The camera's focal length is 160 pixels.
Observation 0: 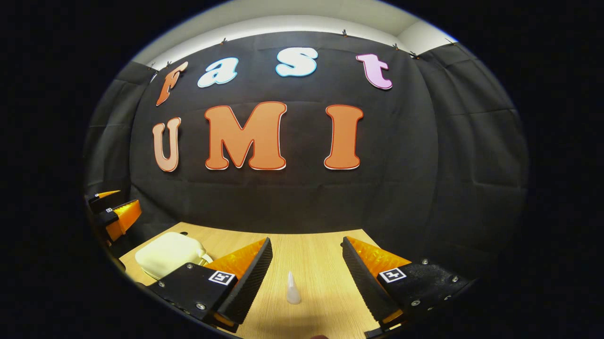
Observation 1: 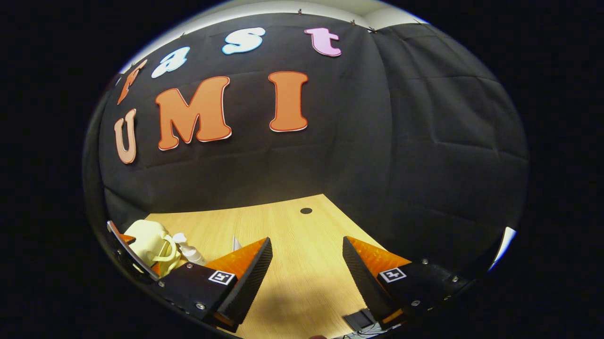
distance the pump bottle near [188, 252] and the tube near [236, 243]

140 mm.

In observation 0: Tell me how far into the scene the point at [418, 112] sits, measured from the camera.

534 mm.

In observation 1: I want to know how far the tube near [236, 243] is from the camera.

261 mm.

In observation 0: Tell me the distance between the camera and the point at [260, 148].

557 mm.

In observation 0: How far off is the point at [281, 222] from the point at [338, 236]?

288 mm.

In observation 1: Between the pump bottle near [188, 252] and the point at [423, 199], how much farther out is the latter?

295 mm.

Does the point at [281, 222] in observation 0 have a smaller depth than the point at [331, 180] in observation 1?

Yes.

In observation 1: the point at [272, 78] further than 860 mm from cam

No.

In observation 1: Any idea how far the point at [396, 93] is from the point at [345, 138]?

387 mm.

